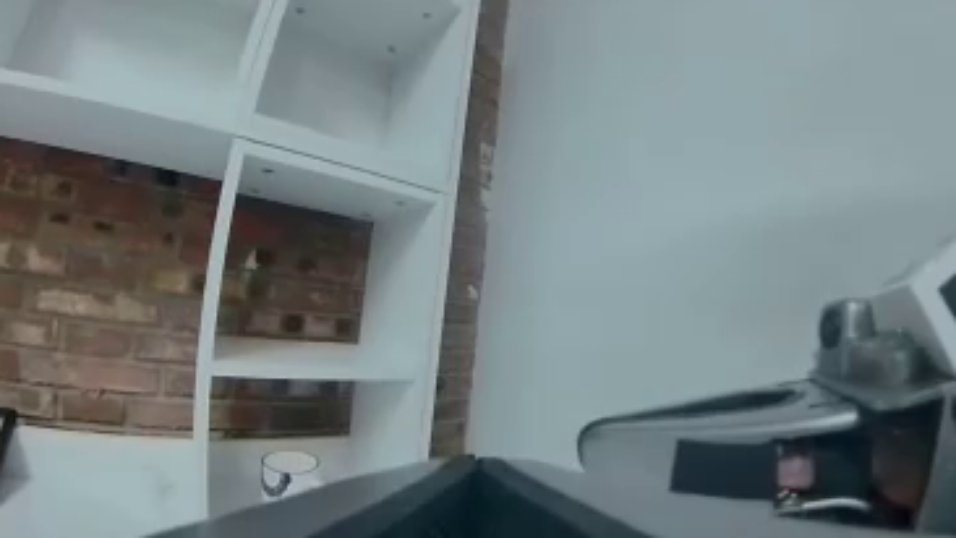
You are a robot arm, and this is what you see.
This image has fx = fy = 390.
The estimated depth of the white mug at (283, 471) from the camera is 0.45 metres.
